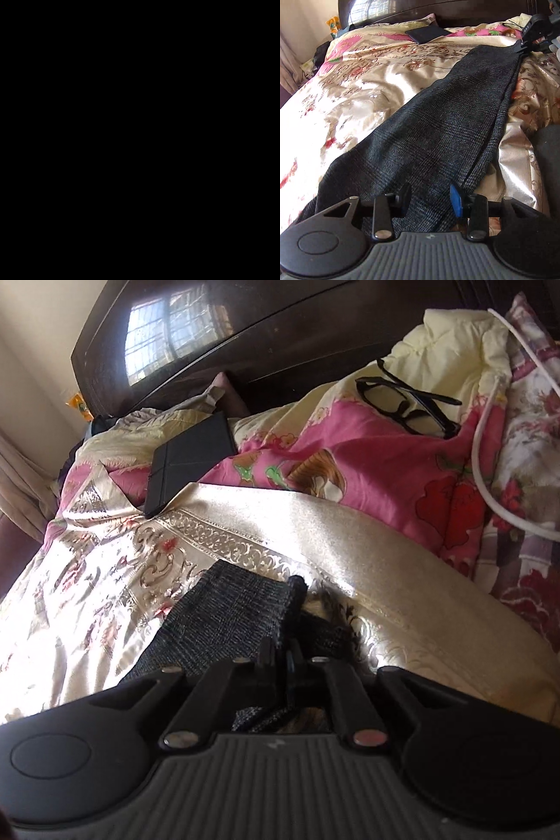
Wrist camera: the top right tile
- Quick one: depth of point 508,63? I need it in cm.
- It's roughly 26.1 cm from the lens.
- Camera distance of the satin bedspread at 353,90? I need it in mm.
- It's about 480 mm away.
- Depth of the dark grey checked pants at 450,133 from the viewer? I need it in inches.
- The camera is 8.2 in from the dark grey checked pants at 450,133.
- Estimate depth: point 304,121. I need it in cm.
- It's roughly 46.3 cm from the lens.
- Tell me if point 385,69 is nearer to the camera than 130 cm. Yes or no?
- yes
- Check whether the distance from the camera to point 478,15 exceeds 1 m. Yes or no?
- no
